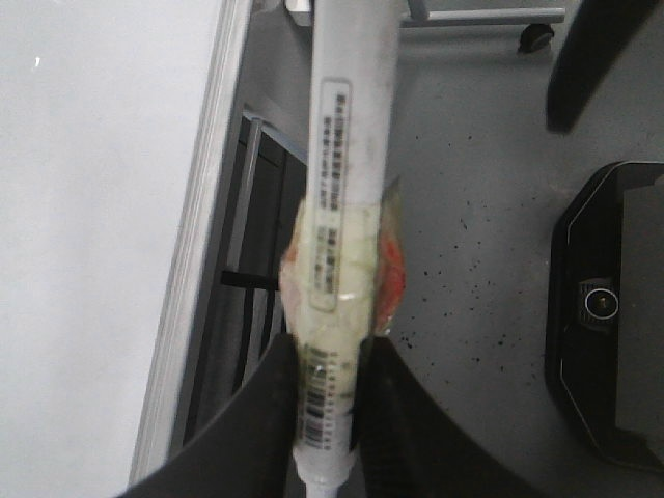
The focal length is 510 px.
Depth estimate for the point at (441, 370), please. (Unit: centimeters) 104.0 centimeters.
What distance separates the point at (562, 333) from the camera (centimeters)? 90.6 centimeters.
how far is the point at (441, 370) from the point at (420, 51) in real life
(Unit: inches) 27.4 inches.
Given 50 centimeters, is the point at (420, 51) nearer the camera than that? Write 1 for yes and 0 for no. 0
